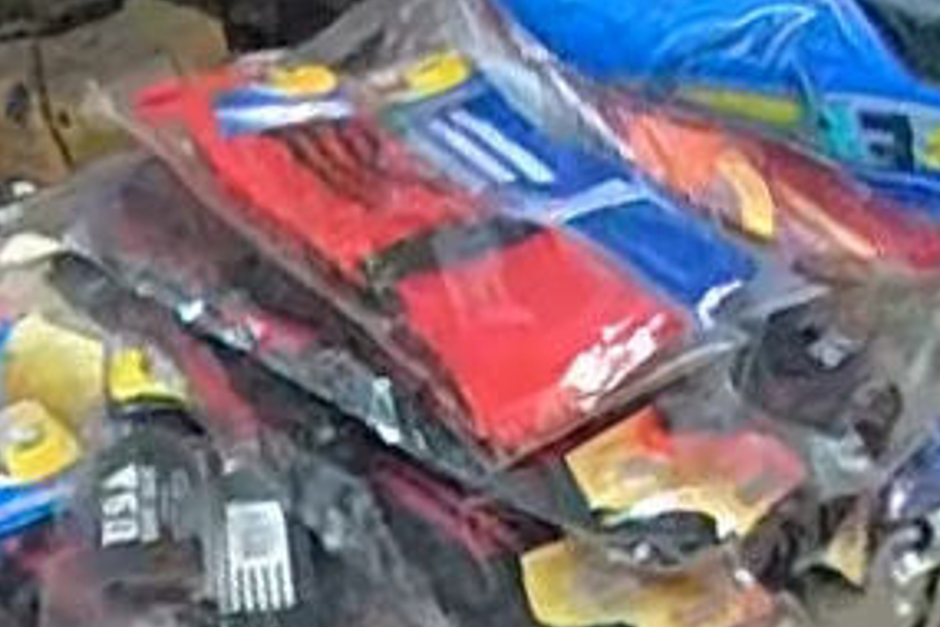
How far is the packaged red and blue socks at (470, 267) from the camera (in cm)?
70.1
